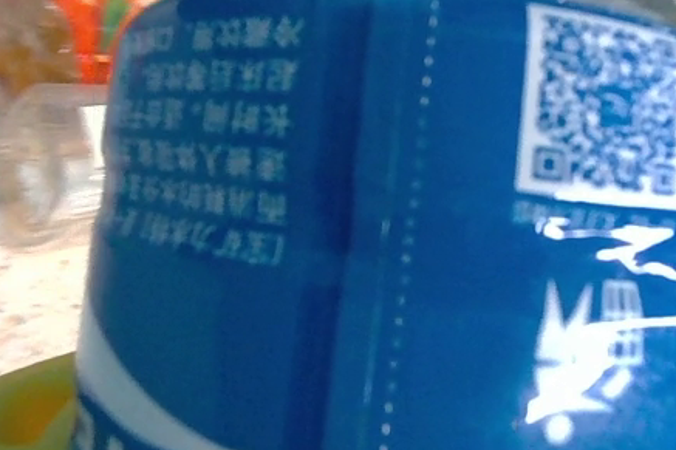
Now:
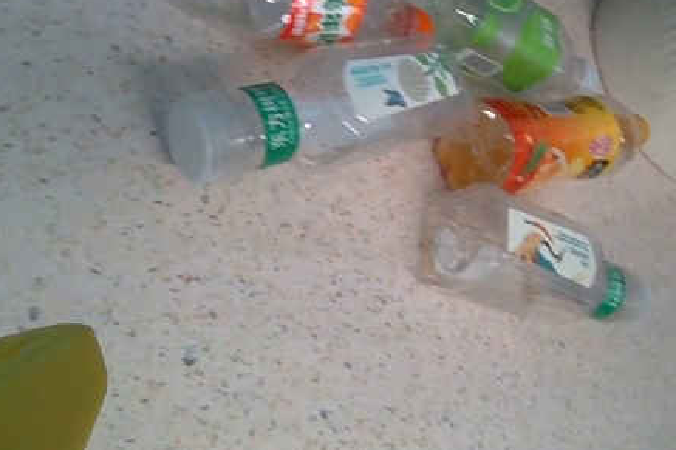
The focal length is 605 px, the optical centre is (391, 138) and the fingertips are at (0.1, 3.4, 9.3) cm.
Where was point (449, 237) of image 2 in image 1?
[32, 174]
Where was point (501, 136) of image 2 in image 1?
[42, 8]
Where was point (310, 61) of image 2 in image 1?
out of view
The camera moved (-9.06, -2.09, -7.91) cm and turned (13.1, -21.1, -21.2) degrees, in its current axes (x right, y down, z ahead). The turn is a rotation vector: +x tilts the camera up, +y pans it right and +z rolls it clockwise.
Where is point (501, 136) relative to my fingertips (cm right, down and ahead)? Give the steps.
In image 1: (42, 8)
Lens distortion: small
Corrected for the turn = (42, 8) rotated by (-13.1, 21.1, 21.2) degrees = (335, 91)
Shift in x = 335 - 501 = -166 px
Pixels from centre = 335 - 391 = -56 px
Depth = (focal length * move right - pixels from centre * move ahead) / shift = (605 * (-9.06) - (-56) * (-7.91)) / (-166) = (-5481.3 - 442.96) / (-166) = -5924.26 / (-166) = 35.7 cm
Right of the camera = (x - centre x) * depth / focal length = (501 - 391) * 35.7 / 605 = 6.5 cm
Down from the camera = (y - centre y) * depth / focal length = (136 - 138) * 35.7 / 605 = -0.1 cm
Offset = (right, down, depth) - fingertips = (6.5, -0.1, 35.7) - (0.1, 3.4, 9.3) = (6.4, -3.5, 26.4) cm
Would closing now pinch that exact spot? no
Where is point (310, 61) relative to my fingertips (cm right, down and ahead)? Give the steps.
In image 1: out of view, so can't triangulate
Estimated depth ≈ 29.4 cm
Right of the camera = (x - centre x) * depth / focal length = (310 - 391) * 29.4 / 605 = -3.9 cm
Down from the camera = (y - centre y) * depth / focal length = (61 - 138) * 29.4 / 605 = -3.7 cm
Offset = (right, down, depth) - fingertips = (-3.9, -3.7, 29.4) - (0.1, 3.4, 9.3) = (-4.0, -7.1, 20.1) cm
Would closing now pinch that exact spot? no
